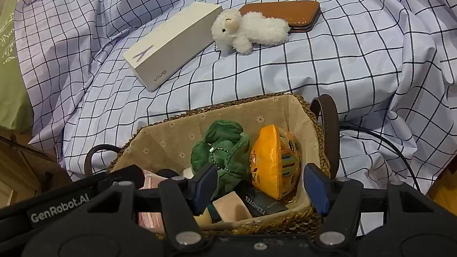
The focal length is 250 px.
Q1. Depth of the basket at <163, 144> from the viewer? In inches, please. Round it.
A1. 13

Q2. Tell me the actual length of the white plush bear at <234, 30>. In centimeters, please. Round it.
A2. 11

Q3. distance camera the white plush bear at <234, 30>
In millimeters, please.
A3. 329

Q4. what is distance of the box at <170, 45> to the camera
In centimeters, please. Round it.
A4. 36

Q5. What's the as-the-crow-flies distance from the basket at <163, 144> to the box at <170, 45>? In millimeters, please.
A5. 154

